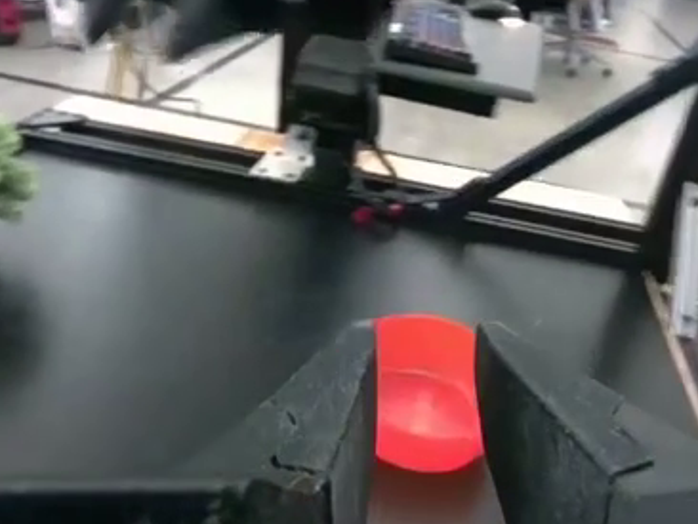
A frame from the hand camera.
How far must you still advance to be level with the red bowl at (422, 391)?
=> approx. 0.300 metres
From what the wrist cam shows, up or down to be dead-on the red bowl?
=> down
